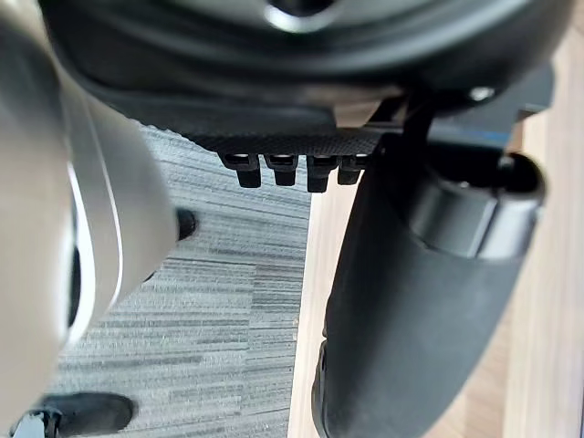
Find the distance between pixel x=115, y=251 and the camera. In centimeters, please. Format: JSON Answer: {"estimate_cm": 13.4}
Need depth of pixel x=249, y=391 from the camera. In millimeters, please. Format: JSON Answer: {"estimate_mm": 620}
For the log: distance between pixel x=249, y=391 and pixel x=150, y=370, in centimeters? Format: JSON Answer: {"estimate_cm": 21.8}
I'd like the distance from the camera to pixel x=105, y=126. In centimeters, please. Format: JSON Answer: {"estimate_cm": 12.2}
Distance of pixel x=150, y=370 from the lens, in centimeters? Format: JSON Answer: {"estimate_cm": 53.0}
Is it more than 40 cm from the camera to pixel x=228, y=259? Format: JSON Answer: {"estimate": true}
